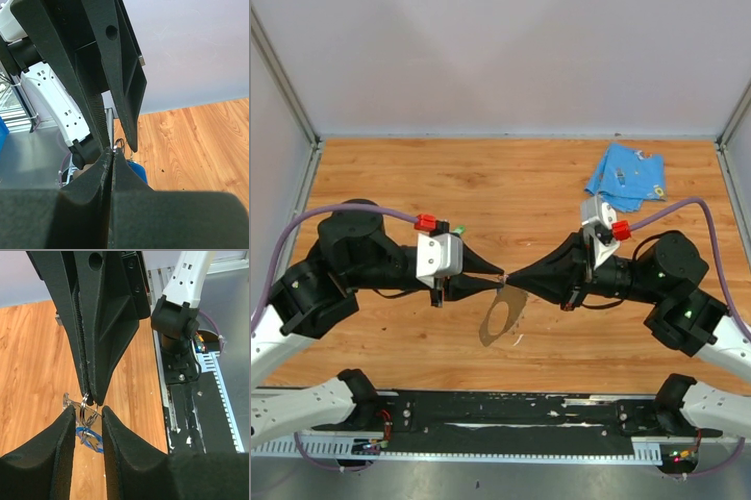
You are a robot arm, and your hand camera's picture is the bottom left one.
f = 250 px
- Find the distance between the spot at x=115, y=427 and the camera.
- It's 105 millimeters away.
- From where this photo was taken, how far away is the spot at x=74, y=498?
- Close to 461 millimeters.
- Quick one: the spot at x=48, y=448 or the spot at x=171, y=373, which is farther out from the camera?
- It's the spot at x=171, y=373.
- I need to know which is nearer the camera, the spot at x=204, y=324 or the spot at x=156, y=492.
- The spot at x=156, y=492 is closer to the camera.
